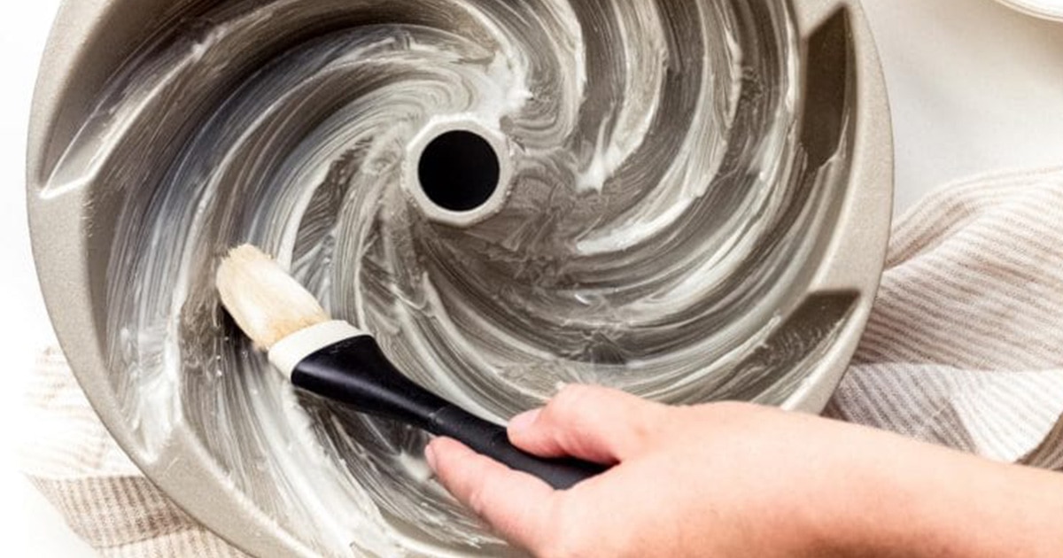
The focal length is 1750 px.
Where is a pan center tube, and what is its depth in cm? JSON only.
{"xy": [458, 171], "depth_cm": 57.8}
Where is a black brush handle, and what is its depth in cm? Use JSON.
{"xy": [421, 408], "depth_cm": 50.3}
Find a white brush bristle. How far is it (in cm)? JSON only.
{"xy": [265, 298], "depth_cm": 52.8}
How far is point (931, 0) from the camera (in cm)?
54.9
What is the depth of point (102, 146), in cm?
50.0
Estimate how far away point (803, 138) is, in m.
0.524
